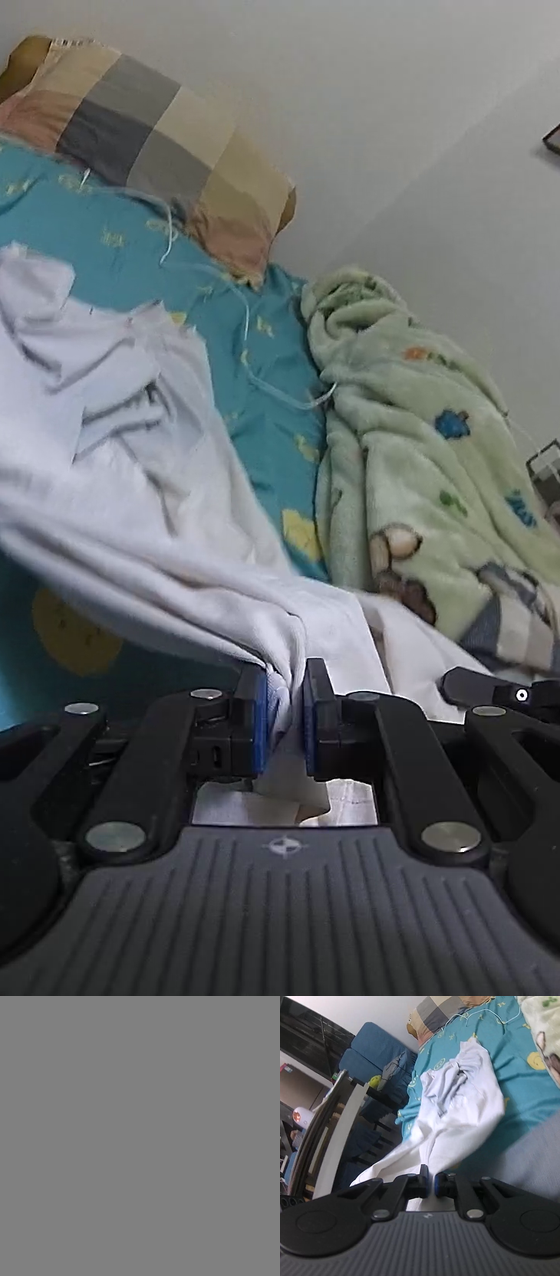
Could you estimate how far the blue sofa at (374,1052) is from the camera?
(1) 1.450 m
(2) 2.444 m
(1)
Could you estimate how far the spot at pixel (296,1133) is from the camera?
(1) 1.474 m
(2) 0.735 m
(2)
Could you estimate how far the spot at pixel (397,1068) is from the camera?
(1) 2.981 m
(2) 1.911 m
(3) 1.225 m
(3)
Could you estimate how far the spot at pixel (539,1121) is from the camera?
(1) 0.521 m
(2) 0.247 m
(2)
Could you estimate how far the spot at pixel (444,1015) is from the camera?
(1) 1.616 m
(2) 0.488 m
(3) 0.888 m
(3)
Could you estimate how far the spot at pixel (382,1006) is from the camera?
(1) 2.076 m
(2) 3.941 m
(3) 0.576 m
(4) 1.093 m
(4)
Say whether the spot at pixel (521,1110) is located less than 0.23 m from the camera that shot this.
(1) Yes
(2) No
(2)
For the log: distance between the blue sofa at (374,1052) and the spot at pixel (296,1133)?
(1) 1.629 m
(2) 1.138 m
(2)
